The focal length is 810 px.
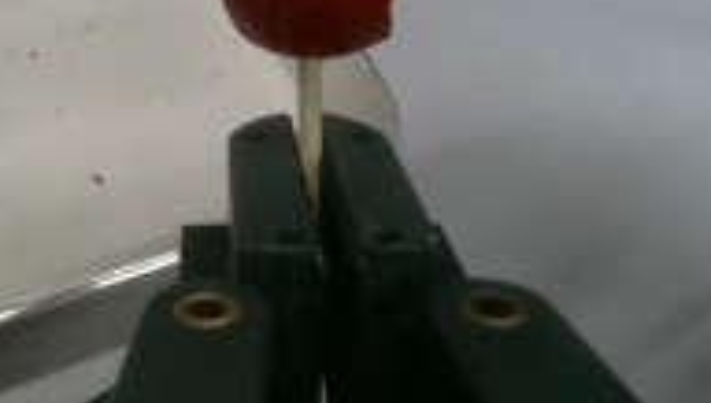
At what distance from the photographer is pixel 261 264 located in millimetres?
76

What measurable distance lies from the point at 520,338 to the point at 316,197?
0.032 m

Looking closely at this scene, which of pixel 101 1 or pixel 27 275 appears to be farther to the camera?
pixel 101 1

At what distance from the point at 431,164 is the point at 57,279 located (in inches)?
4.00

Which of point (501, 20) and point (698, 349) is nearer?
point (698, 349)

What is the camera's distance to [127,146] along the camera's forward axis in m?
0.163

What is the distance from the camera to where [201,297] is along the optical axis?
7.1 centimetres

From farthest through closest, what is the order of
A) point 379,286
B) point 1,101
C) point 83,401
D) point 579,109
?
1. point 579,109
2. point 1,101
3. point 83,401
4. point 379,286

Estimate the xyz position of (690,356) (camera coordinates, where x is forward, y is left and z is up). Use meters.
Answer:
(0.209, -0.078, -0.036)

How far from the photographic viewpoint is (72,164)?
0.155 metres

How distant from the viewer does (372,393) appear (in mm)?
78

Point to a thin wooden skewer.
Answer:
[309,90]

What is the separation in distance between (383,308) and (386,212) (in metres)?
0.010

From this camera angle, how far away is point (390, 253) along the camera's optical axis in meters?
0.075

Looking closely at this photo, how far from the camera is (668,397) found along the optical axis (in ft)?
0.648

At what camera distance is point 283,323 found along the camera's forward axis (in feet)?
0.254

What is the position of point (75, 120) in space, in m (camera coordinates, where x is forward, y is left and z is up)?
(0.161, 0.058, 0.017)

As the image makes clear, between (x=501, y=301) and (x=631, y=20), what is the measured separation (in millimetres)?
250
